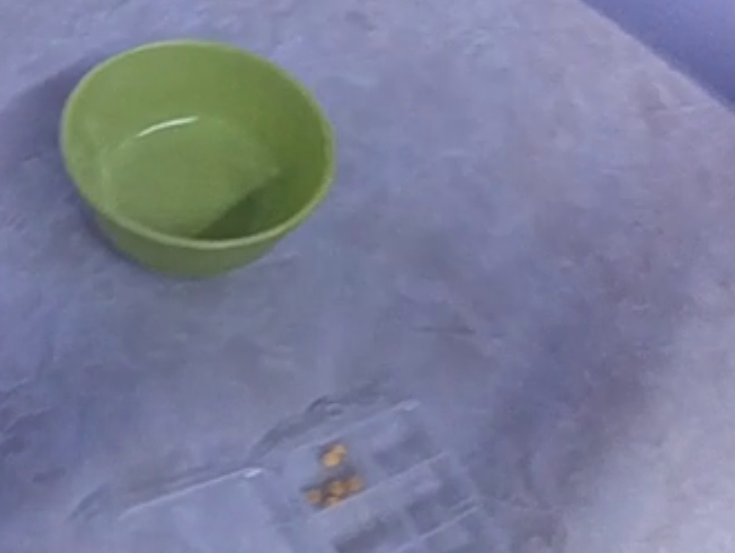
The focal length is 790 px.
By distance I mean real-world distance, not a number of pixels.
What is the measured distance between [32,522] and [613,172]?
0.36m

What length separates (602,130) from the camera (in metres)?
0.47

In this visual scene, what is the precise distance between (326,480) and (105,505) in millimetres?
85

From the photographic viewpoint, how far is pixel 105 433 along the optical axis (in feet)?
0.94

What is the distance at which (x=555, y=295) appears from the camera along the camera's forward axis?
386 millimetres

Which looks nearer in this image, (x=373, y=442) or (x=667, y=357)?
(x=373, y=442)

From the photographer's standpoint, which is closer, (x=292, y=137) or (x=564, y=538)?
(x=564, y=538)

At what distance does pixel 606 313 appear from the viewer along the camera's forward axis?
389 mm

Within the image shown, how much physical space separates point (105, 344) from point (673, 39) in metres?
0.53

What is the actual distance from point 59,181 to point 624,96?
359 millimetres

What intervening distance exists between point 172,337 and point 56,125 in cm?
12.7

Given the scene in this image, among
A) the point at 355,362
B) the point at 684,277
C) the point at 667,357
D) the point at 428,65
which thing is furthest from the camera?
the point at 428,65

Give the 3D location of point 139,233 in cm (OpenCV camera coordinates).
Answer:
(-8.3, -1.6, 27.7)

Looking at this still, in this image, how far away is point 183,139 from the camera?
35.3 cm

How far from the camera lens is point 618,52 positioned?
1.733 ft

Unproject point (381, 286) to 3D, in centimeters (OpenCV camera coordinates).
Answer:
(0.7, 0.5, 35.9)

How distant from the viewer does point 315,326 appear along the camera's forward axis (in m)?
0.34

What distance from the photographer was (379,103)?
1.393ft

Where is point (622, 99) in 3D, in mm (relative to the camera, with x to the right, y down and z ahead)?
(170, -116, 495)

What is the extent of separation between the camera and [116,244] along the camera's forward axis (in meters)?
0.31

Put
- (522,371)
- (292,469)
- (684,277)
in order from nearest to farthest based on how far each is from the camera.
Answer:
(292,469), (522,371), (684,277)

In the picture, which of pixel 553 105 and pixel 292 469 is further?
pixel 553 105

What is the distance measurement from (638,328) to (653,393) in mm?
37
